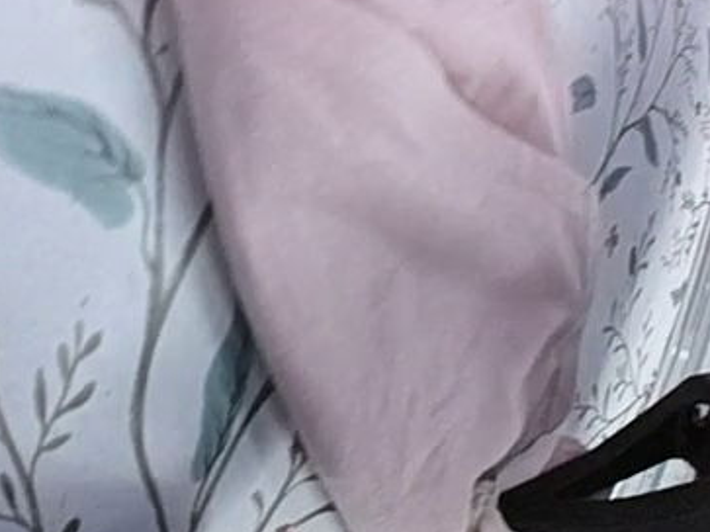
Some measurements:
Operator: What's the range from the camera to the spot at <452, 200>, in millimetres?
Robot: The depth is 114 mm.
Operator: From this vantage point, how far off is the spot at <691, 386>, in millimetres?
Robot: I'd estimate 174 mm.
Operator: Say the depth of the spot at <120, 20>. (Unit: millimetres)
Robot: Its depth is about 78 mm.
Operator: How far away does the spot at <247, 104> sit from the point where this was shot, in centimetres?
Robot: The camera is 8.7 cm from the spot at <247, 104>.
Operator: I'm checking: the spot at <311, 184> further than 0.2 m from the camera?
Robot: no
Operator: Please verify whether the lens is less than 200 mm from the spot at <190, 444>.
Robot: yes
